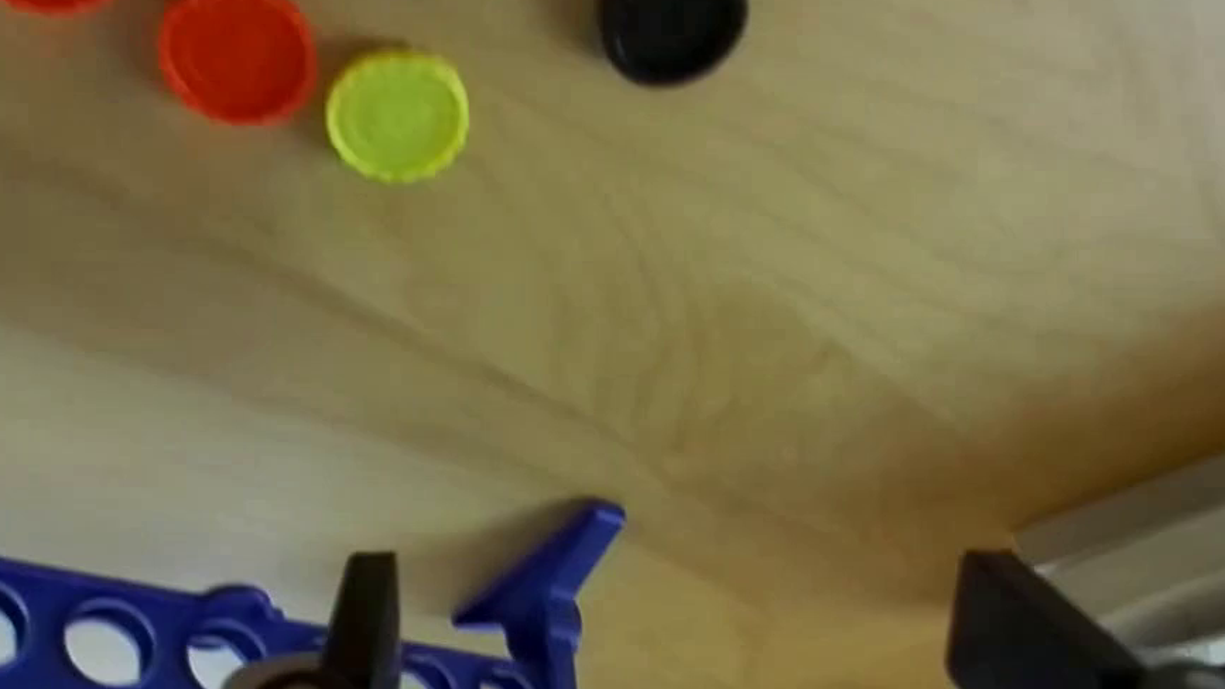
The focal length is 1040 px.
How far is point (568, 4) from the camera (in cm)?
22.0
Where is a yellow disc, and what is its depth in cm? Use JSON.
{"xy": [396, 116], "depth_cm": 23.2}
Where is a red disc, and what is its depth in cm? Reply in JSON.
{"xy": [238, 52], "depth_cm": 21.5}
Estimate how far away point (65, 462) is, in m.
0.33
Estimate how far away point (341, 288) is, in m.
0.28
